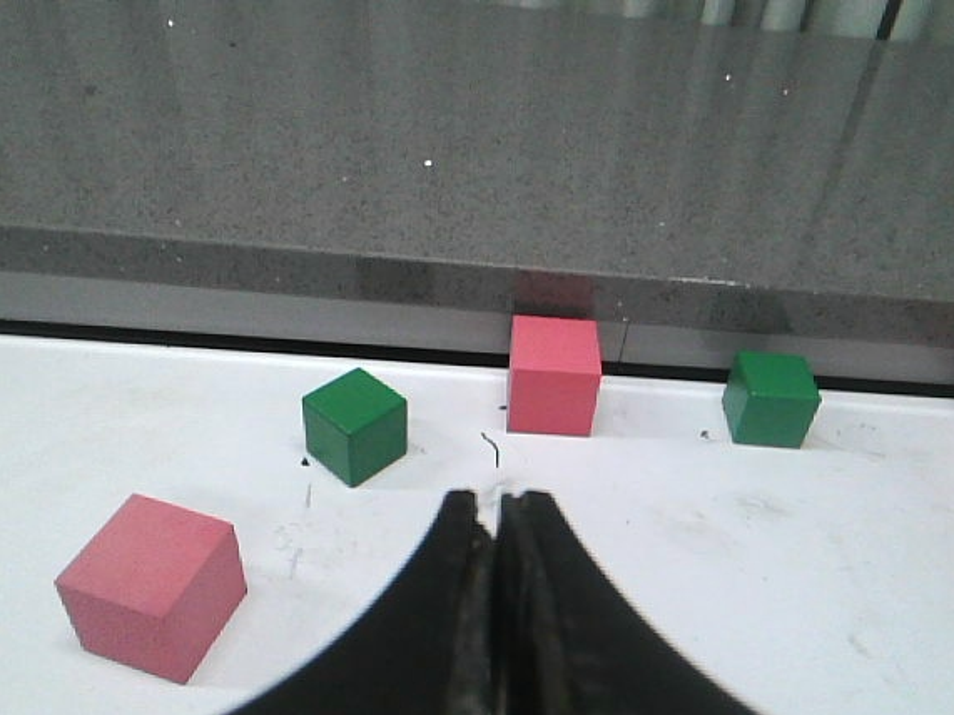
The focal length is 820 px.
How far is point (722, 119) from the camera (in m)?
0.810
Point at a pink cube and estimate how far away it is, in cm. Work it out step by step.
Pixel: (156, 585)
Endpoints: (105, 655), (199, 513)
Apparent size = √((199 - 105)² + (655 - 513)²) = 170 px
Physical size ≈ 8.3 cm
Depth = focal length × physical size / apparent size = 820 × 8.3 / 170 = 40.0 cm
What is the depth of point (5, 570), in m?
0.461
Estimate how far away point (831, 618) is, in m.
0.478
